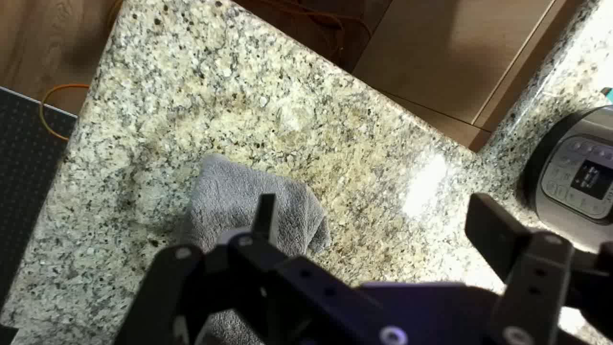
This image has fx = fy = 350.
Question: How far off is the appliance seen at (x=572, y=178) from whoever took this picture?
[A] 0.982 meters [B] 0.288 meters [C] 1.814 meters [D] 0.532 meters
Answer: [D]

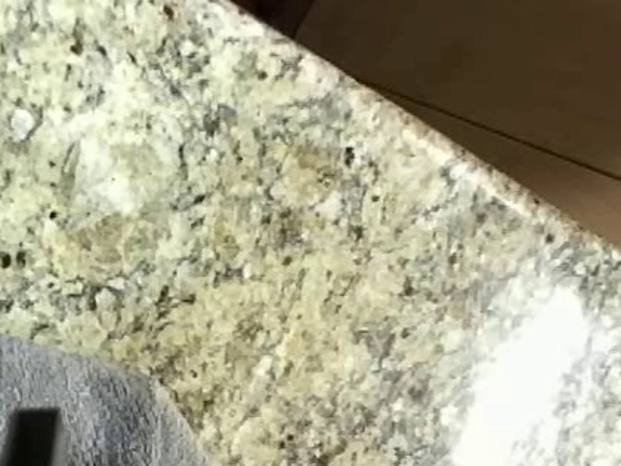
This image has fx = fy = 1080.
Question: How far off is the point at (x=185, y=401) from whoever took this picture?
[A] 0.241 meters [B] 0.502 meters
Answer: [B]

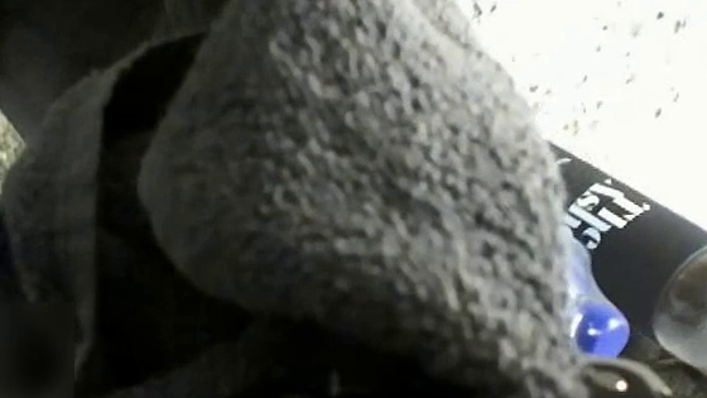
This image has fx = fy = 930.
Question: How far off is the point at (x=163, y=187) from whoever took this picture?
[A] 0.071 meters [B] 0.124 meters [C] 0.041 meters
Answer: [B]

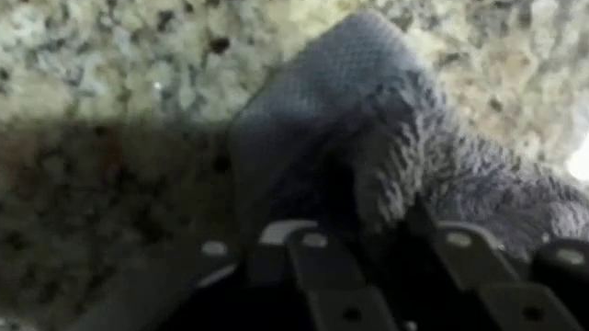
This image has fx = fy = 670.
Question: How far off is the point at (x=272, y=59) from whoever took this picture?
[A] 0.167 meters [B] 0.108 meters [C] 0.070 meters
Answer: [A]

